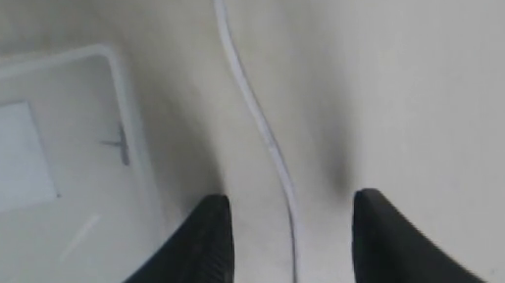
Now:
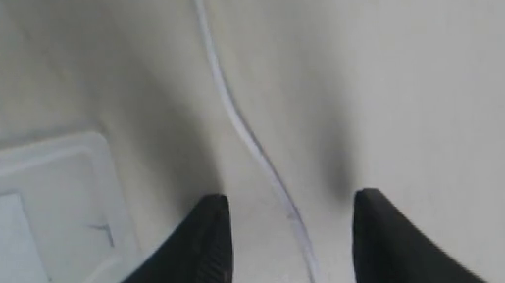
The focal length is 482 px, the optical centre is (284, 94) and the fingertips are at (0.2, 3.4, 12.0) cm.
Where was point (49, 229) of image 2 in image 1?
[59, 143]
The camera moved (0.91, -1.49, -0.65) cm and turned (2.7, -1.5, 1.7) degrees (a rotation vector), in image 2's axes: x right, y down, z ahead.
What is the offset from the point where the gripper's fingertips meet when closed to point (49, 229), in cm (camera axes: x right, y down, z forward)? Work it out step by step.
Same point in image 1: (59, 143)
Lens distortion: small
Without the rotation = (59, 143) rotated by (-2.7, 1.5, -1.7) degrees = (75, 172)
Shift in y = 172 - 229 = -57 px
Pixels from centre = 172 - 94 = 78 px
Depth = (focal length · move down - pixels from centre · move ahead) / shift = (482 · (-1.49) - 78 · (-0.65)) / (-57) = (-718.18 - (-50.7)) / (-57) = -667.48 / (-57) = 11.7 cm
Right of the camera = (x - centre x) · depth / focal length = (49 - 284) · 11.7 / 482 = -5.7 cm
Down from the camera = (y - centre y) · depth / focal length = (229 - 94) · 11.7 / 482 = 3.3 cm
From the fingertips = (right, down, depth) - fingertips = (-5.7, 3.3, 11.7) - (0.2, 3.4, 12.0) = (-5.9, -0.1, -0.3) cm
Would closing now pinch that exact spot? no
